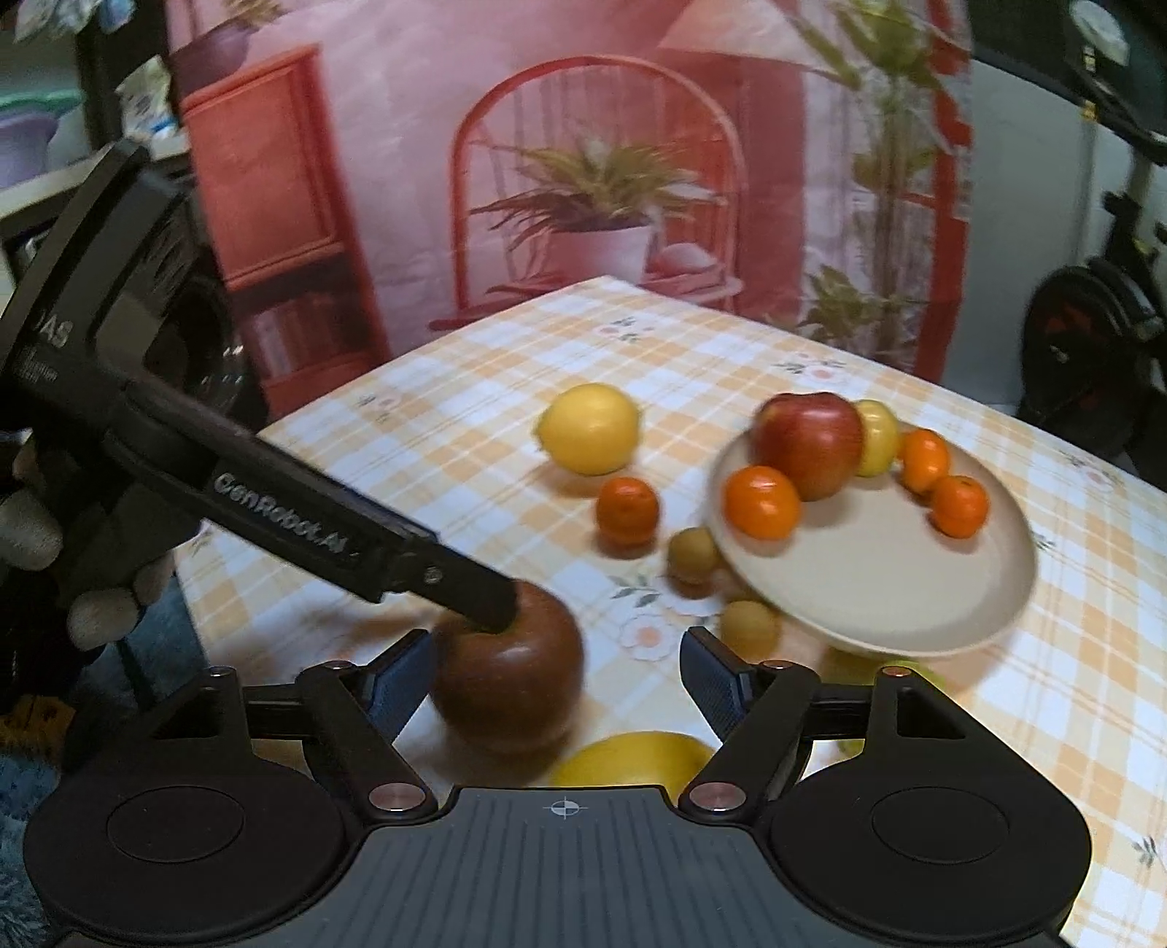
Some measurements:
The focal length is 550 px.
If a caption for this image read 'the dark red apple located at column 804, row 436 is on the right, the yellow fruit located at column 589, row 429 is on the left', would the caption contain an error? Answer in JSON. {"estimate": "no"}
If a robot mixed up left and right and fetched what it thought was the right one of the dark red apple and the yellow fruit located at column 589, row 429 in this image, which would it bring, the yellow fruit located at column 589, row 429 or the dark red apple? Answer in JSON. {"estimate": "the yellow fruit"}
